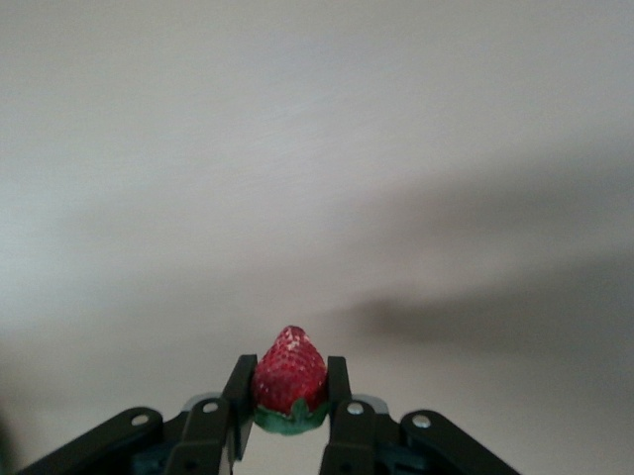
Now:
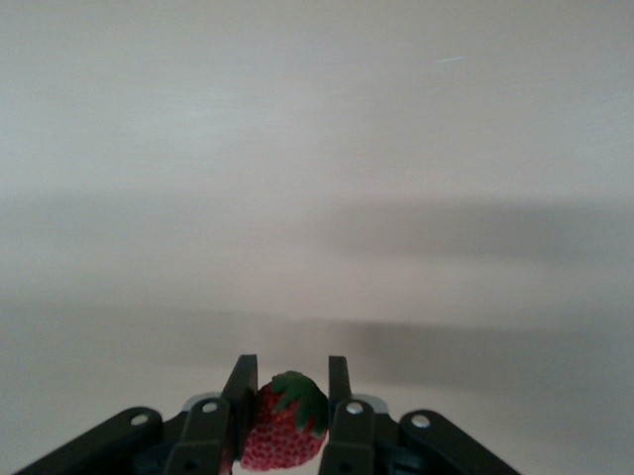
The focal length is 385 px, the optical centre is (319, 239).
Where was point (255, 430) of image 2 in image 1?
moved
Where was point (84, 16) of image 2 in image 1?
out of view
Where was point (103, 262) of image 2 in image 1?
[397, 169]
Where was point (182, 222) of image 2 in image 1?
[494, 81]
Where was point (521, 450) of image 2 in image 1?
out of view
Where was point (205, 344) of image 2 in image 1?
[550, 226]
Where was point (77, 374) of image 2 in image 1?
[384, 317]
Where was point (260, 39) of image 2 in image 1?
out of view
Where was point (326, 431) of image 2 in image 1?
moved
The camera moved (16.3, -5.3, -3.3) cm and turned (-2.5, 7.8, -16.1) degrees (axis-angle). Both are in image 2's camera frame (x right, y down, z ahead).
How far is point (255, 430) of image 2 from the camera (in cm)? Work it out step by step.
In image 1: it moved, so can't triangulate
Depth by eye ≈ 13.3 cm
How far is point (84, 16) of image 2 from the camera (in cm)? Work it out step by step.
In image 1: out of view, so can't triangulate
Depth by eye ≈ 21.8 cm
